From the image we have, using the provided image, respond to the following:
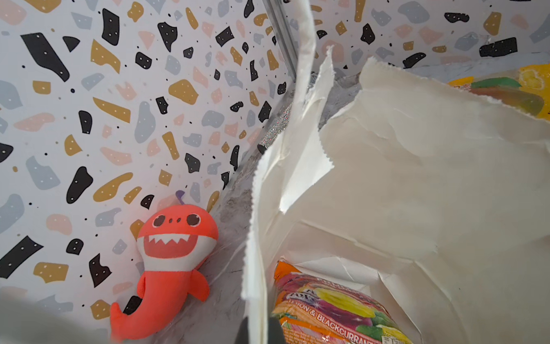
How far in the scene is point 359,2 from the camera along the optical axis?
0.62m

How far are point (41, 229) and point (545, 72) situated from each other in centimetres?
68.2

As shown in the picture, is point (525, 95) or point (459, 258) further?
point (525, 95)

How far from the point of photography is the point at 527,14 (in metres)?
0.51

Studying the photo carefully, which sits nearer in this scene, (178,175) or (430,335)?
(430,335)

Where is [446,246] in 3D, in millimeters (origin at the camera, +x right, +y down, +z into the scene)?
(145, 59, 235)

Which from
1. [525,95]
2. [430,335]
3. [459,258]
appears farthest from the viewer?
[525,95]

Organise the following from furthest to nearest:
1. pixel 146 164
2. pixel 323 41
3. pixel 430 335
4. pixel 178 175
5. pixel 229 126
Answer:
pixel 323 41, pixel 229 126, pixel 178 175, pixel 146 164, pixel 430 335

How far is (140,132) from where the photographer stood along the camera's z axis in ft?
1.49

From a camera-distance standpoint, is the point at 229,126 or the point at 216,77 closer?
the point at 216,77

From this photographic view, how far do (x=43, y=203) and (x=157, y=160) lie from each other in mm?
172

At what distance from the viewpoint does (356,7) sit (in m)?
0.63

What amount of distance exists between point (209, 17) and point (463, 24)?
50.6cm

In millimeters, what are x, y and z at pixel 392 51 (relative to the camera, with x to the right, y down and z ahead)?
(272, -262, 657)

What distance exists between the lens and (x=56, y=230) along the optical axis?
36.4 centimetres

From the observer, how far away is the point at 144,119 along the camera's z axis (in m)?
0.46

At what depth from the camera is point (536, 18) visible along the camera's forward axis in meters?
0.51

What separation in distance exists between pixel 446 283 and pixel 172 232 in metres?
0.35

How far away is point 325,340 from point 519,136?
0.17m

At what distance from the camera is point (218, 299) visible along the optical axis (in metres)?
0.41

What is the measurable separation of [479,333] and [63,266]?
0.49 meters

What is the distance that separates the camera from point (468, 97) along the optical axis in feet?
0.51

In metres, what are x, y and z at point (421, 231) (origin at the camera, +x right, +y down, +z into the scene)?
(0.125, 0.048, 0.238)
